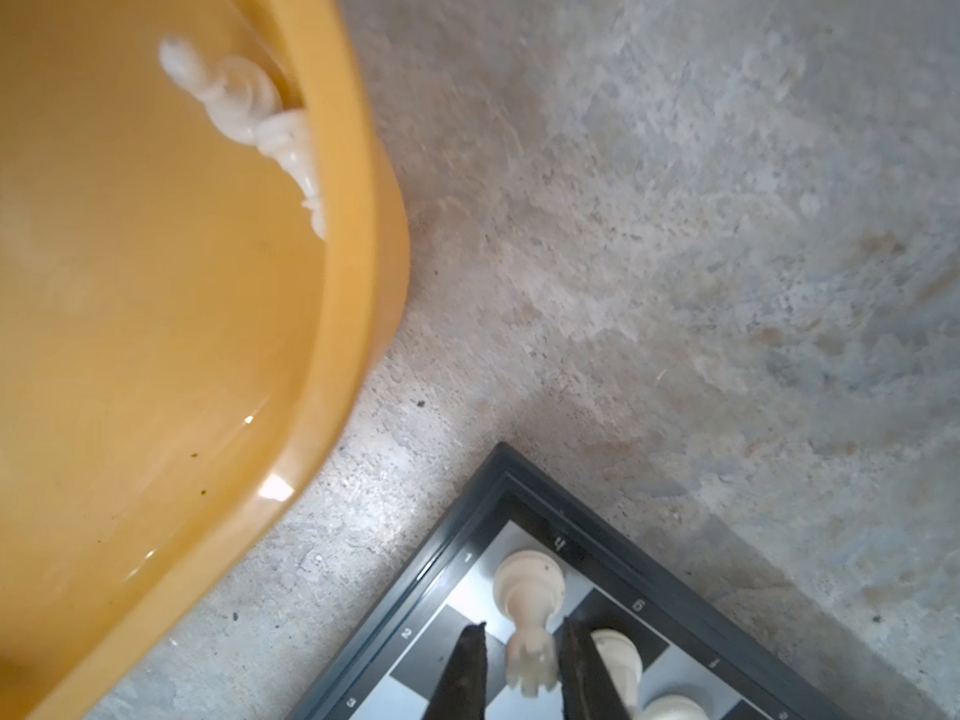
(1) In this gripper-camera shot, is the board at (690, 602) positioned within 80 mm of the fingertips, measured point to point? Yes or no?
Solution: Yes
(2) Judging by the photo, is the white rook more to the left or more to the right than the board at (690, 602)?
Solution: left
